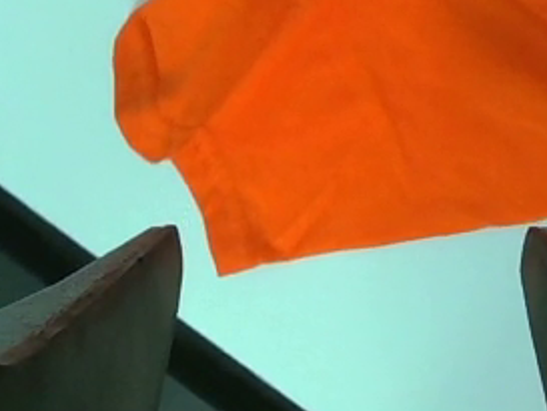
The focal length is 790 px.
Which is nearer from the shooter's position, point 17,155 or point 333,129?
point 333,129

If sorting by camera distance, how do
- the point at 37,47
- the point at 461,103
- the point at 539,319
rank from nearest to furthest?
the point at 539,319 → the point at 461,103 → the point at 37,47

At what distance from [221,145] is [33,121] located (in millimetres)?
109

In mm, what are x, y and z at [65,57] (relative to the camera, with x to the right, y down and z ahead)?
(-92, -65, 353)

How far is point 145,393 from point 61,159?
0.265m

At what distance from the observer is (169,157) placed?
12.88 inches

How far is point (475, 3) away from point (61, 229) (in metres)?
0.242

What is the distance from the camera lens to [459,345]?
13.03 inches

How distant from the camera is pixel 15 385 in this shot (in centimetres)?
8.7

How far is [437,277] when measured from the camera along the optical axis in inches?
12.57

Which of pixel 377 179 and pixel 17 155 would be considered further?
pixel 17 155

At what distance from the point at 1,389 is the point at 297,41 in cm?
22.0

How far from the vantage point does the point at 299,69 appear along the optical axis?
29.2 cm

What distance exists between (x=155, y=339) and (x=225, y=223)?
0.199m

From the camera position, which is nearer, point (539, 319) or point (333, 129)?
point (539, 319)

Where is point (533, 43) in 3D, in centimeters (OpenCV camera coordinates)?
(8.5, -5.2, 24.8)

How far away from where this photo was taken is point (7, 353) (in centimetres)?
8.6

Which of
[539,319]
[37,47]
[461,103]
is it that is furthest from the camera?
[37,47]

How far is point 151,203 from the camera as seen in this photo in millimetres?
371

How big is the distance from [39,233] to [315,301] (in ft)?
0.494

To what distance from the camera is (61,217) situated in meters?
0.400

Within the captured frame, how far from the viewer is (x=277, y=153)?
314 mm

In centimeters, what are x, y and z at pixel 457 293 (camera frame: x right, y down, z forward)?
(7.5, 3.7, 31.9)
